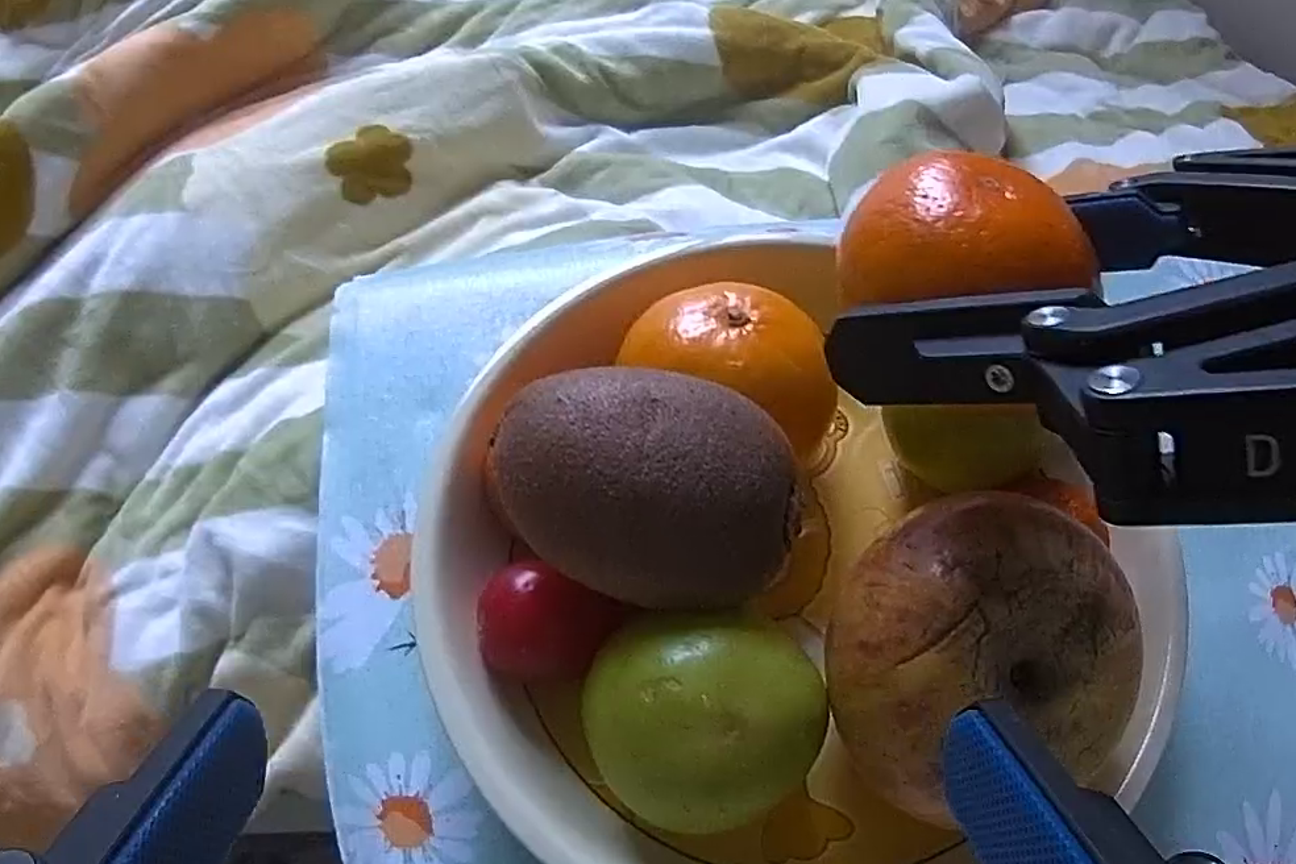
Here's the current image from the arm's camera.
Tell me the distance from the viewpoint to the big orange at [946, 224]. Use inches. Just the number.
5.7

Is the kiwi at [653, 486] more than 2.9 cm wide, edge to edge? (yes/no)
yes

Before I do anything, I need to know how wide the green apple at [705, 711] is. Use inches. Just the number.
1.9

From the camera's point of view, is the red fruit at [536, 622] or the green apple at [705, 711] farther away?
red fruit

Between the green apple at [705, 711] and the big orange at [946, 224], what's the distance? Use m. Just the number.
0.105

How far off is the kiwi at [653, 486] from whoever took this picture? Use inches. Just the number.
6.0

